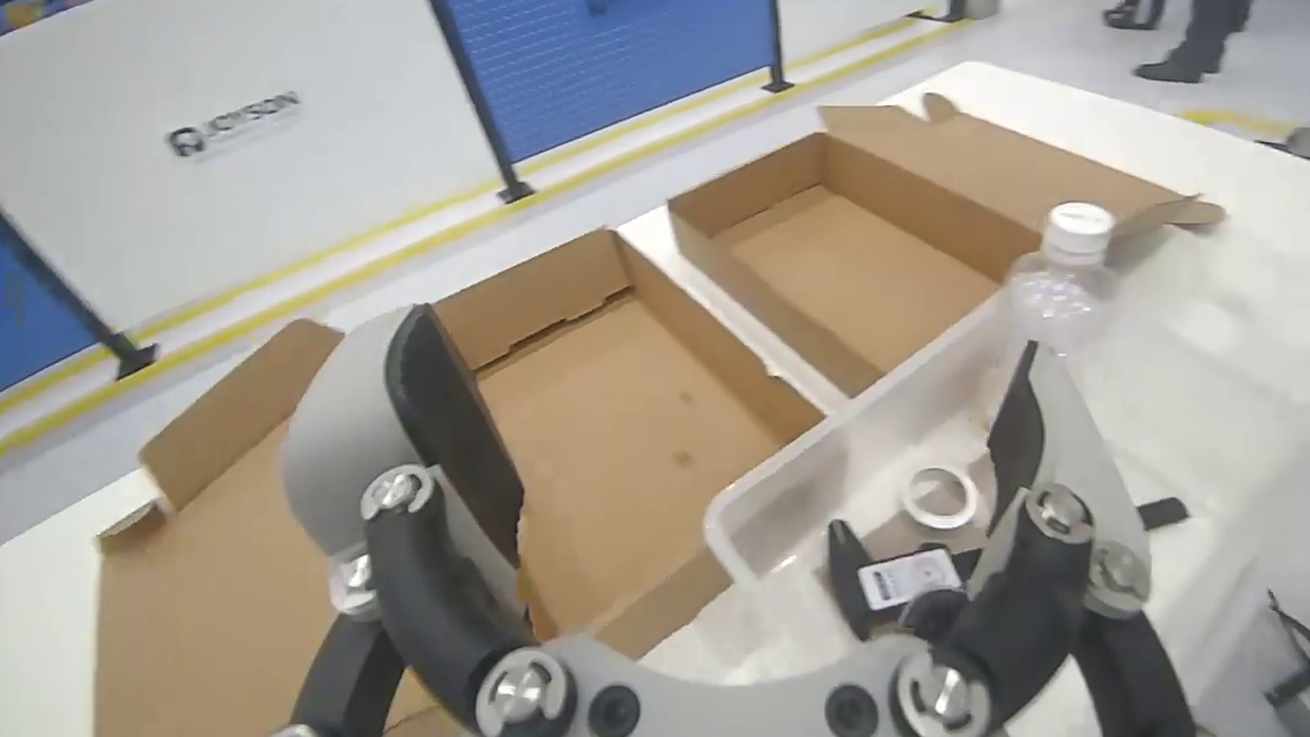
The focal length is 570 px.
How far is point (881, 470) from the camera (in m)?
0.397
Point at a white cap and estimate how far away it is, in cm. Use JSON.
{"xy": [1077, 234], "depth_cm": 28.4}
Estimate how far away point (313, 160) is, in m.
1.978
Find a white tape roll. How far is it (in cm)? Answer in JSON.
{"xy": [940, 485], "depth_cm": 38.4}
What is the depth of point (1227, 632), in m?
0.223
